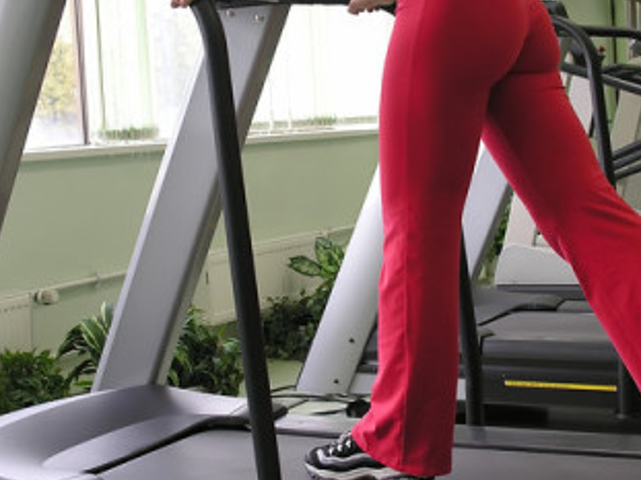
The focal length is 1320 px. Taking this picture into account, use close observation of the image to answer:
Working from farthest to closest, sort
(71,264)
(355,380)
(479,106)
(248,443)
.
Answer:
(71,264), (355,380), (248,443), (479,106)

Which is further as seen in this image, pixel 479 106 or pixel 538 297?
pixel 538 297

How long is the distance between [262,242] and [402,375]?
3.80 meters

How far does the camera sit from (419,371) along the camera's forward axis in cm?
213

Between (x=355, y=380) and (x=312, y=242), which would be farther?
(x=312, y=242)

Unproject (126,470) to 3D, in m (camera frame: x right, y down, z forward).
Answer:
(-0.38, 0.45, 2.59)

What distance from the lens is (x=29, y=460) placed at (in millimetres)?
2588

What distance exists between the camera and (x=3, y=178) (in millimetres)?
2470

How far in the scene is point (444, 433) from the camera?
7.18 ft

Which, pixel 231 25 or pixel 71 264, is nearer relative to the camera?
pixel 231 25

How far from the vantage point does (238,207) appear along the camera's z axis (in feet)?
6.22

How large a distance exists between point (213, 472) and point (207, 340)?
2117 millimetres

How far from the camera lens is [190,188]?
10.1 ft

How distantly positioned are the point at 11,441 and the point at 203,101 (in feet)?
3.01

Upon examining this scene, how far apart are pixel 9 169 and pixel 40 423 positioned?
1.97 ft

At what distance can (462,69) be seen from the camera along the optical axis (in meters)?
2.05

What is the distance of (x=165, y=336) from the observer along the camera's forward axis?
311 centimetres

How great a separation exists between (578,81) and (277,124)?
152 centimetres

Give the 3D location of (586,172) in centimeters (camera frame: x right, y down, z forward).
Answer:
(43, -11, 215)

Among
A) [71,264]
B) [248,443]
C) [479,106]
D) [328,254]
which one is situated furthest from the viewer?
[328,254]

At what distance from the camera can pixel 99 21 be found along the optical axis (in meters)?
4.96

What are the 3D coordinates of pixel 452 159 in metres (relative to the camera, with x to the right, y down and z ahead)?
(0.21, -0.13, 2.09)

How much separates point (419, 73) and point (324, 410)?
2229 millimetres
